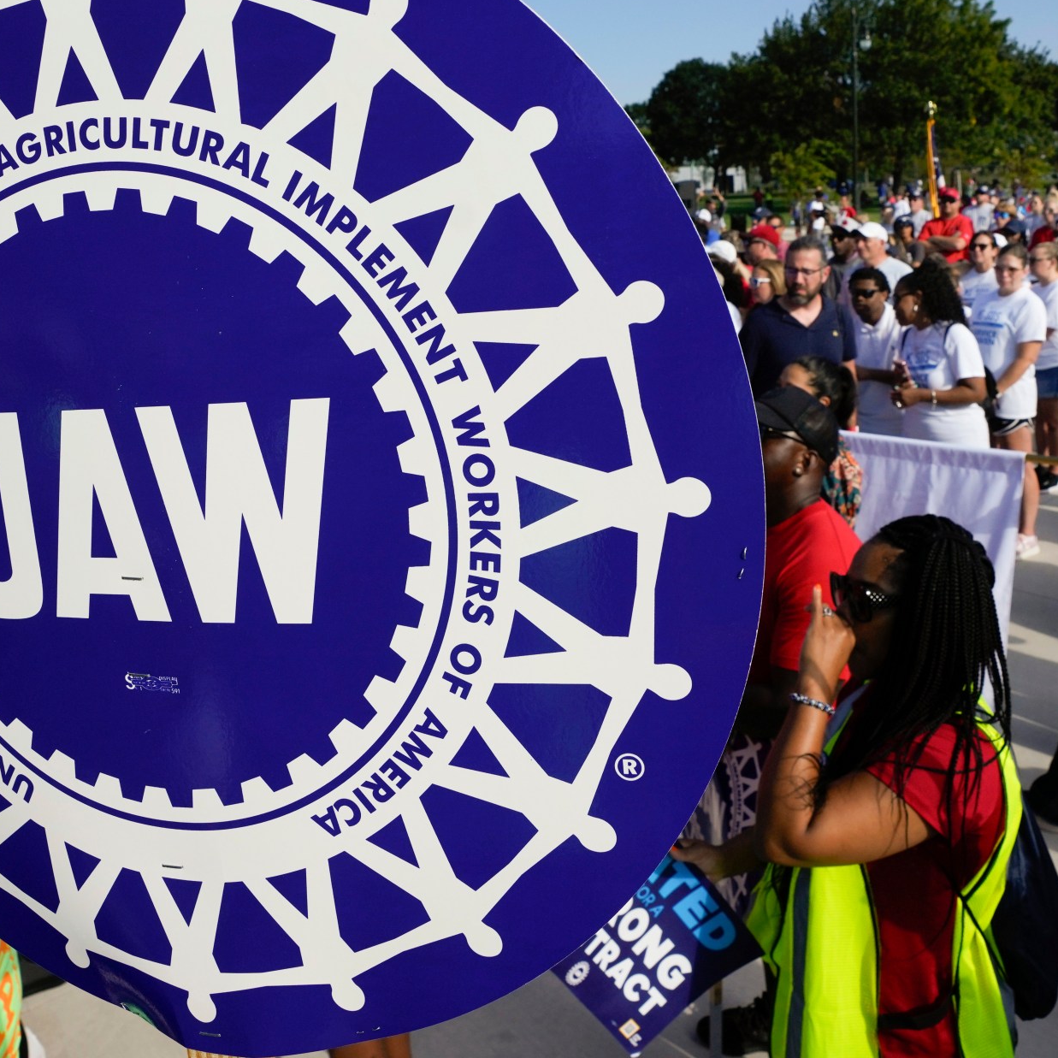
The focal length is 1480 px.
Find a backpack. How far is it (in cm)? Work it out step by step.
Location: (1031, 925)
Endpoints: (1027, 806), (1031, 1017)
Span in the image = √((1031 − 1027)² + (1017 − 806)²) = 211 px
Actual span ≈ 32.0 cm
Distance = focal length × actual span / span in the image = 1480 × 32.0 / 211 = 224.5 cm
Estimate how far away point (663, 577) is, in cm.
111.8
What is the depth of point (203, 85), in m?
1.174
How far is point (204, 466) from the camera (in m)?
1.227
